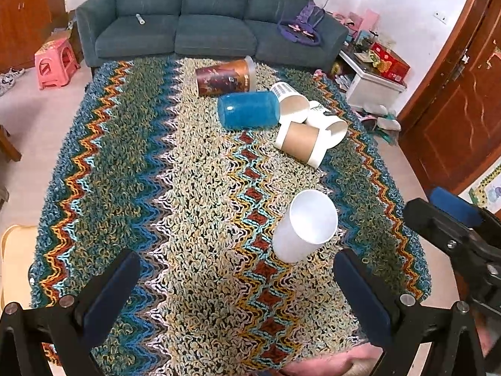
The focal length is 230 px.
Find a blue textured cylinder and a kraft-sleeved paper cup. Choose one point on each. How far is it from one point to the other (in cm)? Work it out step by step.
Blue textured cylinder: at (241, 110), depth ≈ 37.8 cm
Kraft-sleeved paper cup: at (293, 103), depth ≈ 40.5 cm
Gap in the image plane ≈ 10.2 cm
Depth gap = 40.5 - 37.8 = 2.7 cm
Total distance = sqrt(gap in the image plane^2 + depth gap^2) = sqrt(10.2^2 + 2.7^2) = 10.6 cm
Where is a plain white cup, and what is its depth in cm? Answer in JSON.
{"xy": [310, 222], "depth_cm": 23.2}
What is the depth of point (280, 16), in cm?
162.4
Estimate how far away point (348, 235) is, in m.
0.331
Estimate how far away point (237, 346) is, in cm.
21.9
